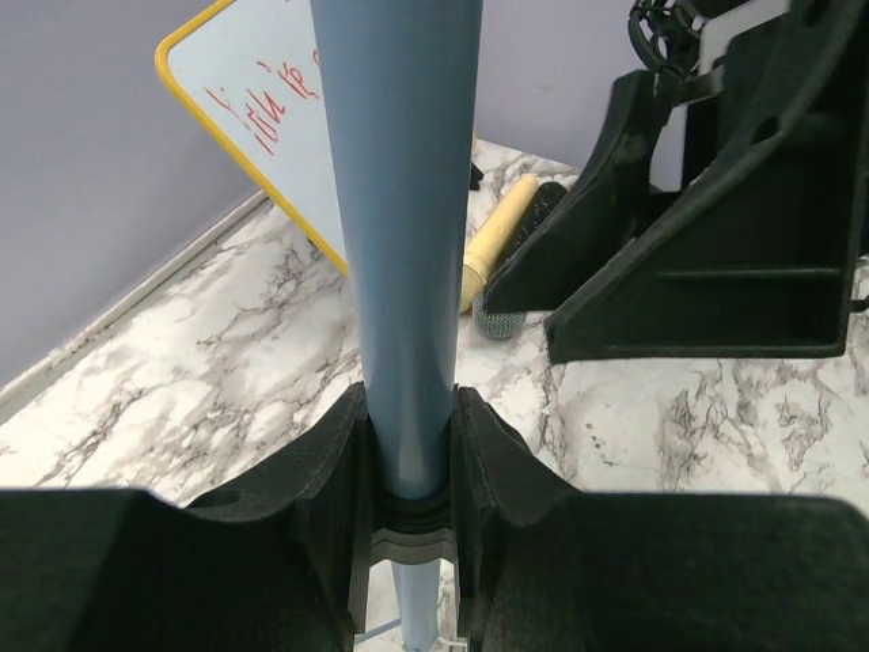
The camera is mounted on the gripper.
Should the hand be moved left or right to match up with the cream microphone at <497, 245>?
right

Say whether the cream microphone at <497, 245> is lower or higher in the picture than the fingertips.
higher

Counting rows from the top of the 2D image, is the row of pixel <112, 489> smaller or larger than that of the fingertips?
larger

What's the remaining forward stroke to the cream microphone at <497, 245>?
33.5 cm

